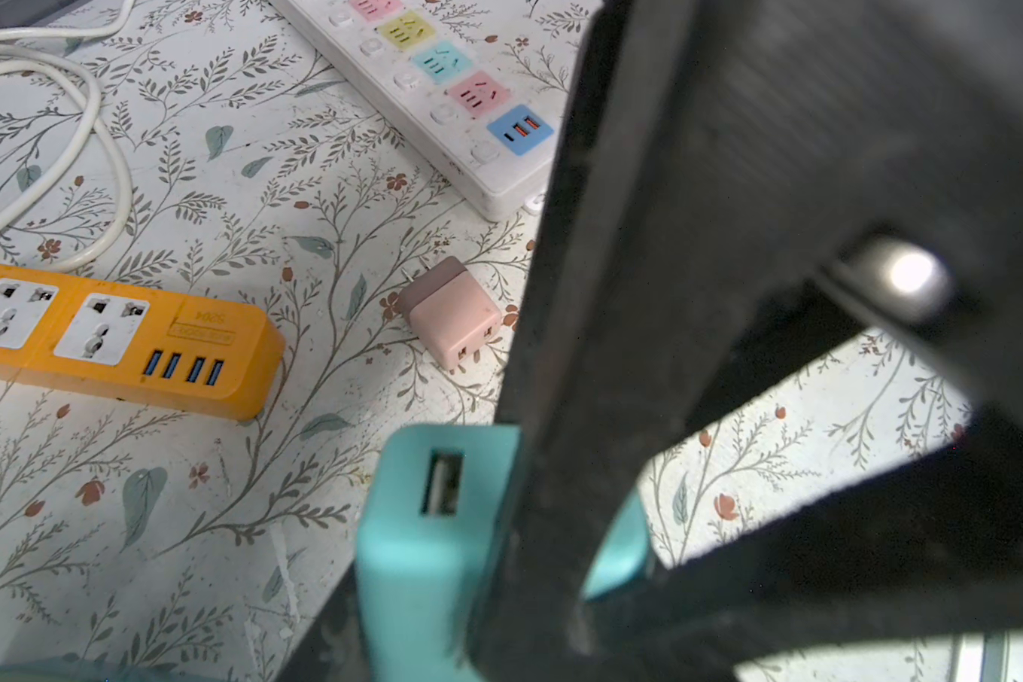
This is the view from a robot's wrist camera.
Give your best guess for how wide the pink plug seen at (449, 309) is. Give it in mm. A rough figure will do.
Somewhere near 43 millimeters.
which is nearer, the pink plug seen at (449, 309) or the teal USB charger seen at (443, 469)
The teal USB charger, it seems.
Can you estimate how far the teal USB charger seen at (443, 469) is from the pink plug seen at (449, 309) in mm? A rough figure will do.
About 198 millimeters apart.
